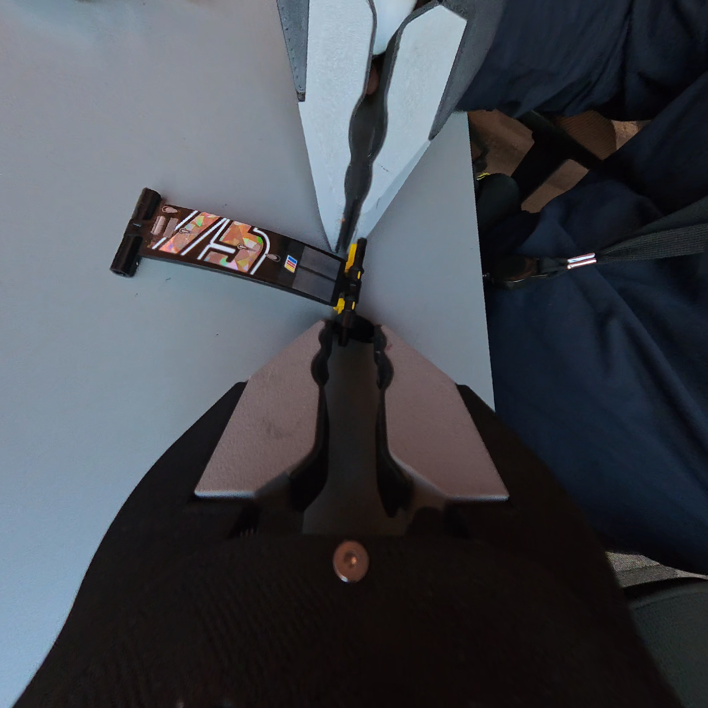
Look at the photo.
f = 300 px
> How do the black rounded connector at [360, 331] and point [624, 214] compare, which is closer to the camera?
the black rounded connector at [360, 331]
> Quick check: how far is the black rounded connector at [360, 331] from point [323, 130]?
about 9.0 centimetres
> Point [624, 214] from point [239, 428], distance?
about 30.3 centimetres
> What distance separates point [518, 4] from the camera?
about 21.4 centimetres
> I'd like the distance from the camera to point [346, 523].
about 13.4 centimetres
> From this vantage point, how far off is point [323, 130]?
about 12.9 centimetres
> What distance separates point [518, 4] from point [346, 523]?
about 35.9 centimetres
